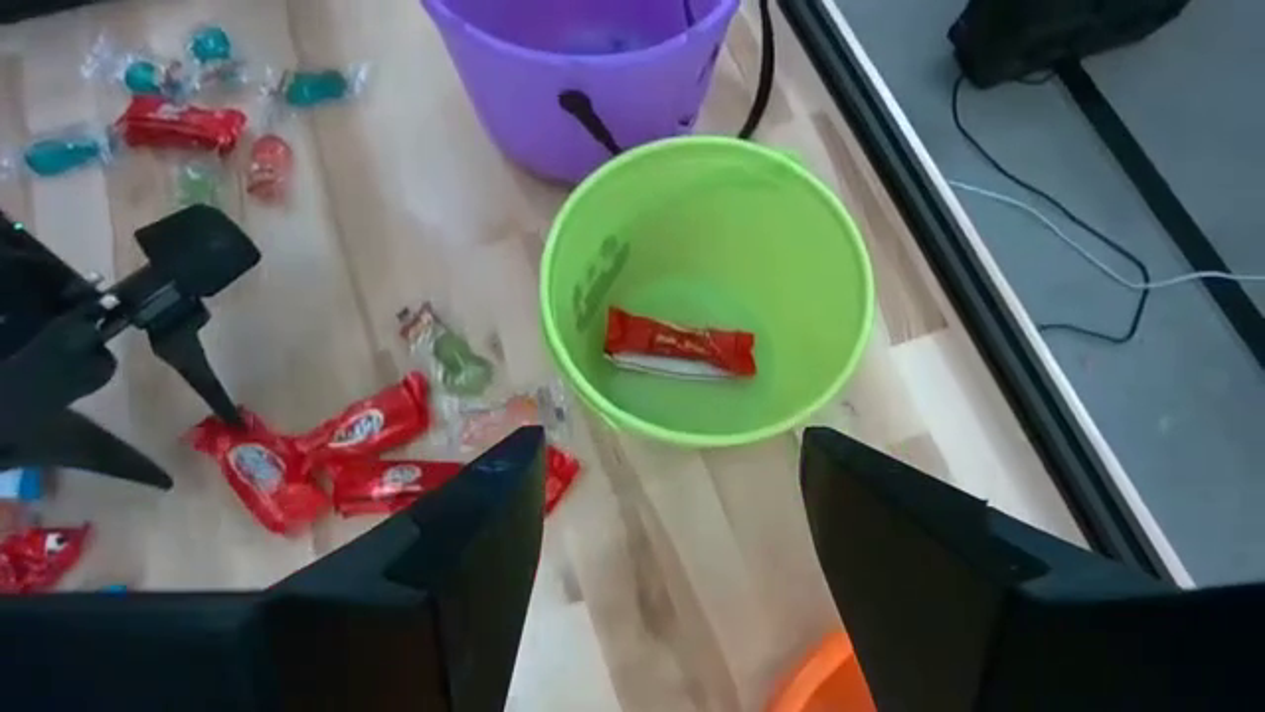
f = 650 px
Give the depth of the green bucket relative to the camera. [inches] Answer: About 14.5in.
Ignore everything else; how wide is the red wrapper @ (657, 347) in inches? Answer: About 1.1in.
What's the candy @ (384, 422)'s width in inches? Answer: About 1.3in.
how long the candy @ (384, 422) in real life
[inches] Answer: About 2.7in.
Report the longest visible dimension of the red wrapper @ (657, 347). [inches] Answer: About 3.4in.
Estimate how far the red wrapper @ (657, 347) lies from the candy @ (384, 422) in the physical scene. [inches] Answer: About 6.3in.
